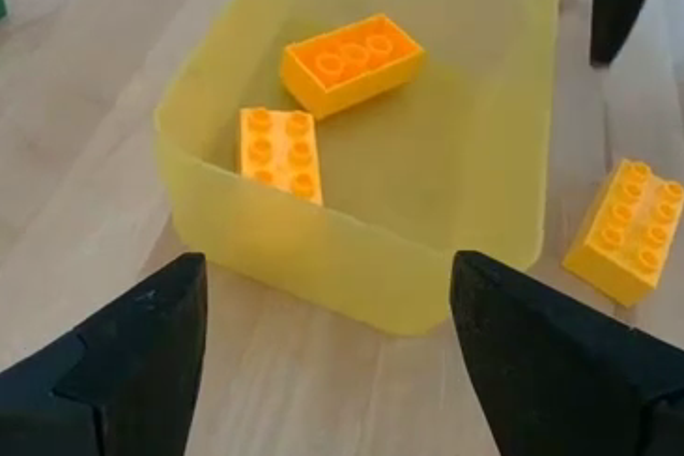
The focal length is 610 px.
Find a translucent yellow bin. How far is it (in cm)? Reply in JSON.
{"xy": [434, 156], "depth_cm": 28.4}
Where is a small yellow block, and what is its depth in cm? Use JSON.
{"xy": [615, 258], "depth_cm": 24.1}
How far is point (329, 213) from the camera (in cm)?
17.4
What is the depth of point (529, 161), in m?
0.218
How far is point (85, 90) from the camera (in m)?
0.271
